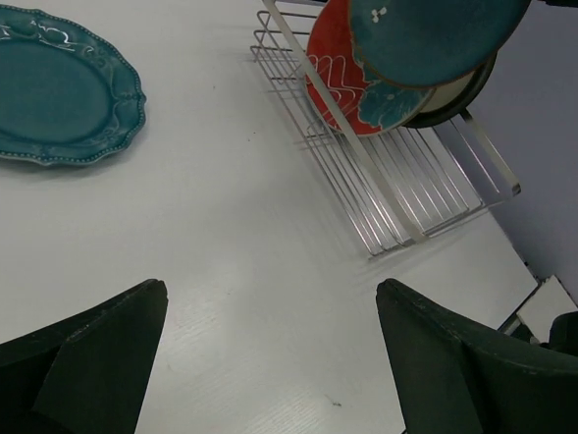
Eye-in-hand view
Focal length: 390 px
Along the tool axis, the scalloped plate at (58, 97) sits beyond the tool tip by 29.0 centimeters.
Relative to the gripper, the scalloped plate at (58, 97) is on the left.
